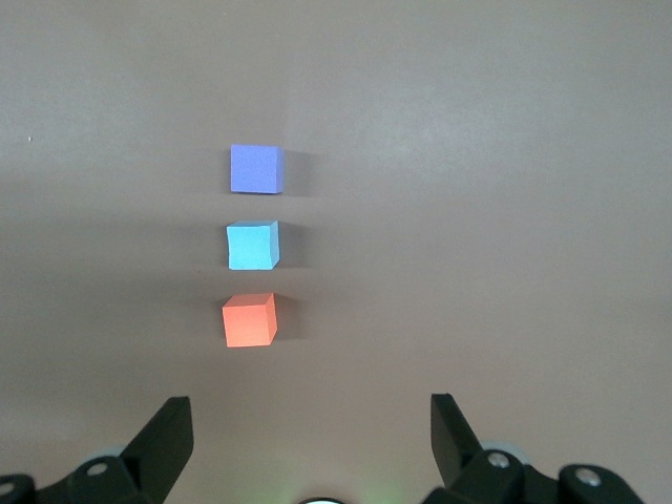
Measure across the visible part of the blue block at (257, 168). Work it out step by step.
True size ~ 5.9 cm
Opposite edges: (257, 146), (257, 192)
Apparent size = 192 - 146 = 46 px
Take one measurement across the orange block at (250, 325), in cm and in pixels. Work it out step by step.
True size ~ 7.7 cm
Opposite edges: (247, 294), (252, 345)
Apparent size = sqrt((252 - 247)**2 + (345 - 294)**2) = 51 px
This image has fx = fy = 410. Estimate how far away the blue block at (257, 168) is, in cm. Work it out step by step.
Distance = focal length * true size / apparent size = 410 * 5.9 / 46 = 52.6 cm
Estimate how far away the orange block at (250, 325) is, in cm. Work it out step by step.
Distance = focal length * true size / apparent size = 410 * 7.7 / 51 = 61.9 cm
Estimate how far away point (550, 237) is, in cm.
59.3
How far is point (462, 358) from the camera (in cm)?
63.5
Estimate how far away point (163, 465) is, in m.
0.126
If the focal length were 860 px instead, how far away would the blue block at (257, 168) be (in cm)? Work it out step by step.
Distance = focal length * true size / apparent size = 860 * 5.9 / 46 = 110.3 cm
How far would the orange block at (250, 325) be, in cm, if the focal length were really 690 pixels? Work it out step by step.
Distance = focal length * true size / apparent size = 690 * 7.7 / 51 = 104.2 cm
